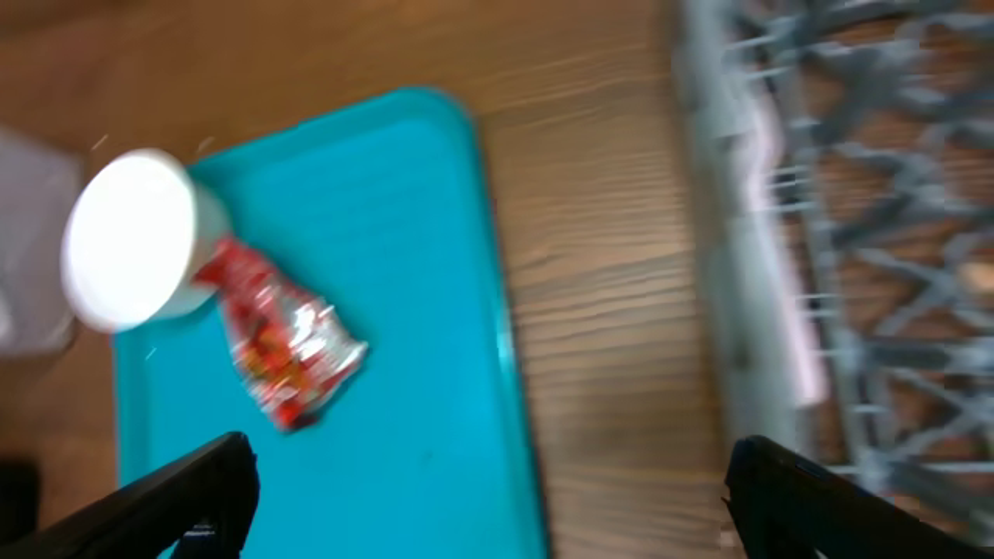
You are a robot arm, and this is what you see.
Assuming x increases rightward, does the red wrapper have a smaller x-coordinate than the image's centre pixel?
yes
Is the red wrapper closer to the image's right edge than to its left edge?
no
